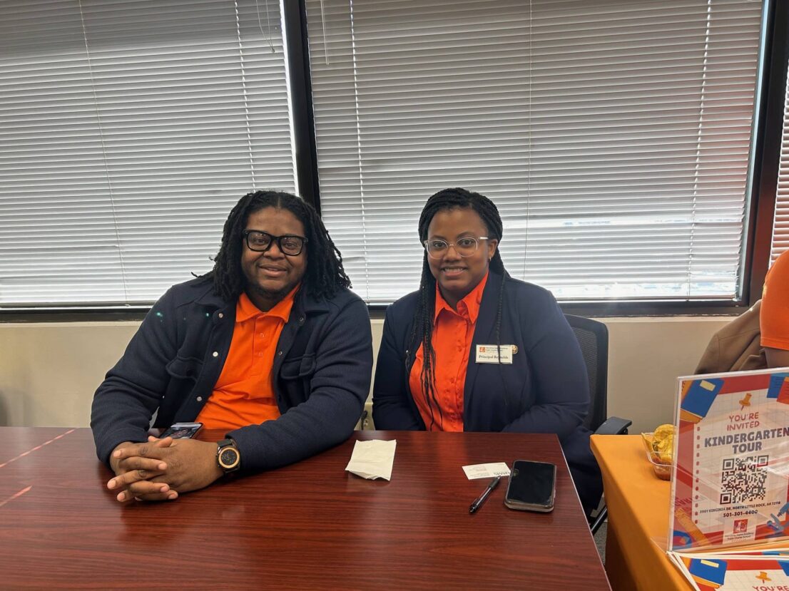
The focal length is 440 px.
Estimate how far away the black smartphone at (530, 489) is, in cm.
93.8
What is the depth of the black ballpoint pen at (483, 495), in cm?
92.9
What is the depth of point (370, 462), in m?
1.095
